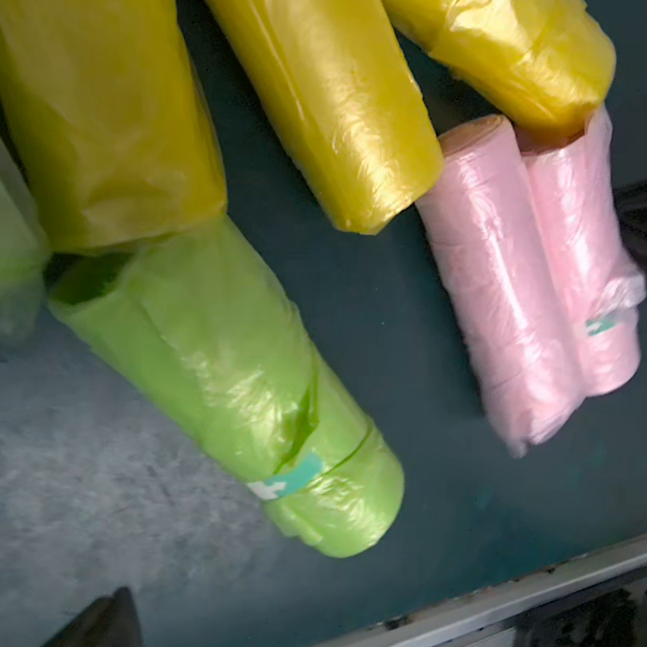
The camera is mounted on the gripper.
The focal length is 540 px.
If this photo were rotated 90 degrees counterclockwise, would the pink roll located at [479, 215] end up nearer the top or bottom?
(a) top
(b) bottom

(a) top

If the light green roll located at [185, 315] should be pushed away from the pink roll located at [479, 215], do the fingers go on its right or left side in the camera image?
(a) left
(b) right

(b) right

Suppose a robot must pull the light green roll located at [185, 315], not push it, so it ends up further off-centre in the image. Which side of the light green roll located at [185, 315] should the gripper hold, left or right?
(a) right
(b) left

(b) left

